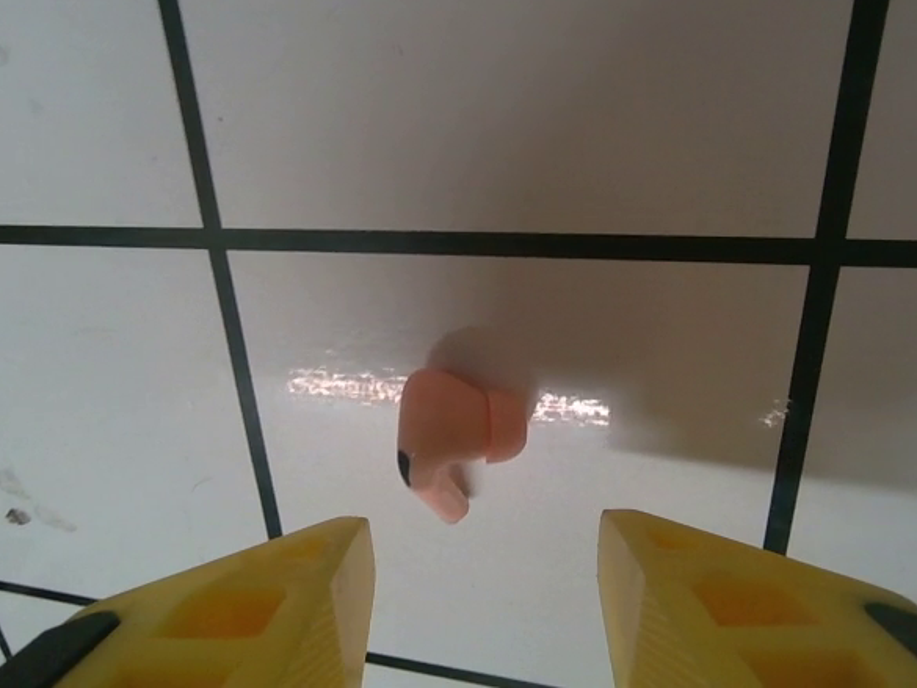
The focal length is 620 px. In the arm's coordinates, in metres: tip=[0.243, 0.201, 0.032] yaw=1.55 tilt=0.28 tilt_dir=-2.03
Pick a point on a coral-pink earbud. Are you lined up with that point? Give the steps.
Coral-pink earbud: at (447, 453)
Where the gripper would land: (514, 463)
Offset right in the picture ≈ -0.009 m
Offset up in the picture ≈ 0.009 m
Picture right, in the arm's axes = (cos(yaw), sin(yaw)) = (cos(1.55), sin(1.55)) = (0.021, 1.000)
Picture up, in the arm's axes = (-sin(yaw), cos(yaw)) = (-1.000, 0.021)
Move = offset right · picture right + offset up · picture up = -0.009 · (0.021, 1.000) + 0.009 · (-1.000, 0.021) = (-0.009, -0.009) m
Target = tip + move = (0.243, 0.201) + (-0.009, -0.009) = (0.234, 0.192) m
Distance to move = √((-0.009)² + (-0.009)²) = 0.013 m
Lined up (within 0.02 m)? 0.013 < 0.02, so yes
